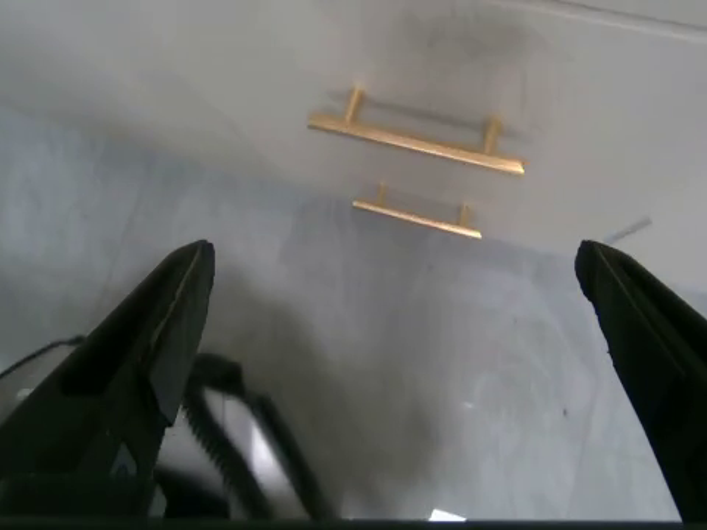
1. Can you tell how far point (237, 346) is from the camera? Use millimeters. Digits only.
741
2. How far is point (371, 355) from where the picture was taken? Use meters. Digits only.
0.706
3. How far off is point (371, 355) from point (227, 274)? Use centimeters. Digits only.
25.7
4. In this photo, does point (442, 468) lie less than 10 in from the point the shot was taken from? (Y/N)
N.
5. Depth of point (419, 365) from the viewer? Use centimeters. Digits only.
69.6
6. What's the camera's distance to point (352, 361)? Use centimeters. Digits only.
70.9
